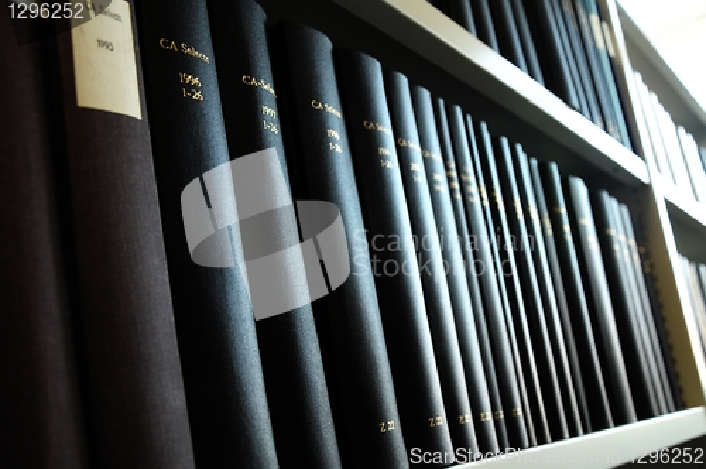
how long is the black book at (401, 263) actually, not in the image
In inches, please. Answer: 11.2 inches
